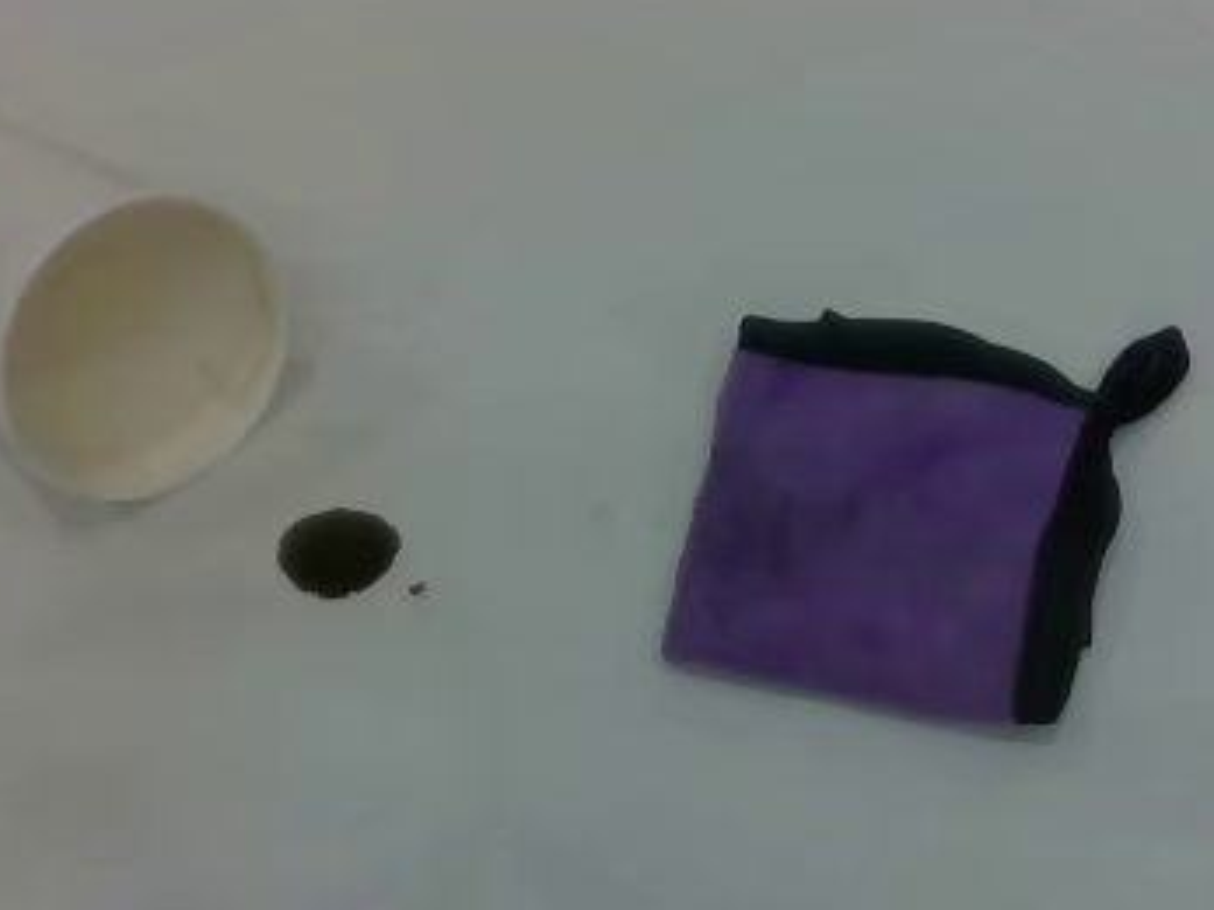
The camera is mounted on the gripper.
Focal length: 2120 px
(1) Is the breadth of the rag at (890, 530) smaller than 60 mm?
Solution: no
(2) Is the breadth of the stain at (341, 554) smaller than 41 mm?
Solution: yes
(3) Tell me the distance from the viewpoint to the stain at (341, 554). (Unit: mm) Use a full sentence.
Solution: Relative to the camera, the stain at (341, 554) sits at a depth of 598 mm.
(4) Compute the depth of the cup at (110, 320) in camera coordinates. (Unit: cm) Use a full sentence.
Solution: The cup at (110, 320) appears at a camera distance of 61 cm.
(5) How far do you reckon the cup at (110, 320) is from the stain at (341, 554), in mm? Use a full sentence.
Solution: The estimated distance from the stain at (341, 554) to the cup at (110, 320) is 96 mm.
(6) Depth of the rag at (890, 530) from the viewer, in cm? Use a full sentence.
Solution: The estimated depth of the rag at (890, 530) from the camera is 58 cm.
